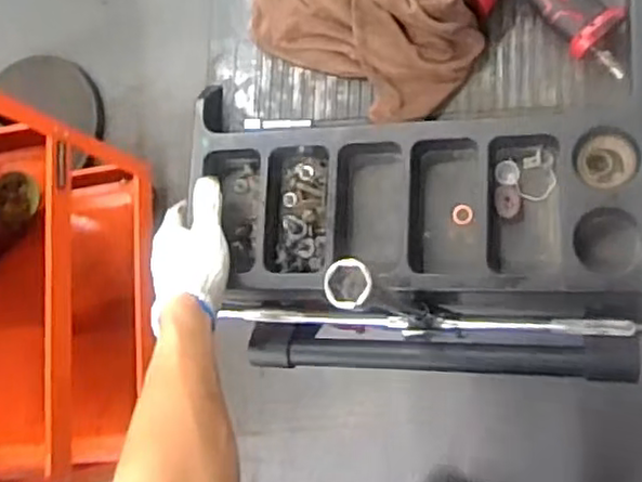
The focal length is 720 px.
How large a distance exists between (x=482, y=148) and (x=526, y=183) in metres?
0.05

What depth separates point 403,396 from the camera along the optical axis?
149.6 centimetres

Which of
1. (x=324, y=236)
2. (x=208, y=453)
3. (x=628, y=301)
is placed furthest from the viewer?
(x=324, y=236)

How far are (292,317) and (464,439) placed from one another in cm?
84.5

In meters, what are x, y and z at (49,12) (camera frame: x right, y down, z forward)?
(-0.700, -0.590, 1.892)

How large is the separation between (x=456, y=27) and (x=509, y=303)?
0.821 feet

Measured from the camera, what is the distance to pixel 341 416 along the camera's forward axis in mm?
1521

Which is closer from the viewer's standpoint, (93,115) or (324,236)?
(324,236)

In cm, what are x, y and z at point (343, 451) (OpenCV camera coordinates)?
(4.9, 43.8, 151.2)

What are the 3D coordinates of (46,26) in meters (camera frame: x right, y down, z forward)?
(-0.712, -0.557, 1.903)

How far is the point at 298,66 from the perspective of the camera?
719 millimetres

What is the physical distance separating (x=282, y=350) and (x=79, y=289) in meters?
1.06

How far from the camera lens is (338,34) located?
691 mm

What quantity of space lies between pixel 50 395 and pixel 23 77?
2.912 feet

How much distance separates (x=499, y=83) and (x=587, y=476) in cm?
101.0

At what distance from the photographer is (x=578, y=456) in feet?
4.57

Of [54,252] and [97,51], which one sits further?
[97,51]

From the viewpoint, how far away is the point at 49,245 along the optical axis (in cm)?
129.3

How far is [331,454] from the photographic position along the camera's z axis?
1.52m

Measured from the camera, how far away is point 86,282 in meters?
1.65

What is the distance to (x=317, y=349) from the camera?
2.355 feet

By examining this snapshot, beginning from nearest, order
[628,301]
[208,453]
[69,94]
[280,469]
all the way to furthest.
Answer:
[208,453], [628,301], [280,469], [69,94]

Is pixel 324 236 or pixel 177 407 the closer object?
pixel 177 407
